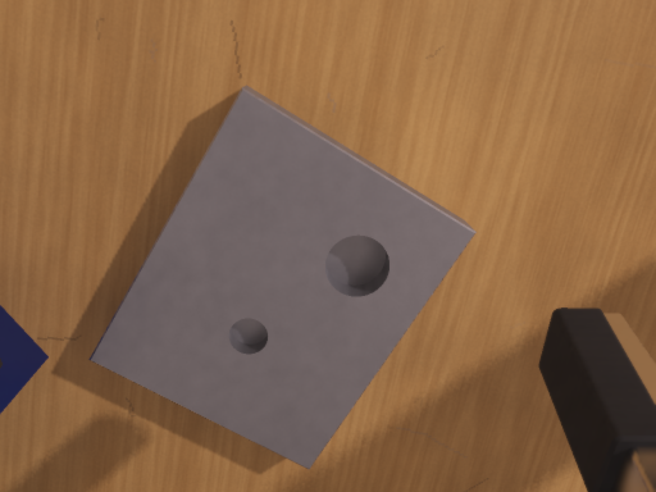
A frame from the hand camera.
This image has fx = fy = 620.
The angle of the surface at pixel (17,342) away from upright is 0 deg.
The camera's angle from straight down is 17 deg.
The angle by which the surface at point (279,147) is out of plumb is 90 deg.
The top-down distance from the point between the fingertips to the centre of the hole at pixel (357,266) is 0.02 m.
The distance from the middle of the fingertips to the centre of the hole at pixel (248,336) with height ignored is 0.03 m.
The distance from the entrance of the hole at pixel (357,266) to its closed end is 0.01 m.
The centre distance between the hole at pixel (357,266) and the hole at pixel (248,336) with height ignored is 0.04 m.
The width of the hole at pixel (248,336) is 0.01 m.
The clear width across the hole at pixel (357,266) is 0.02 m.
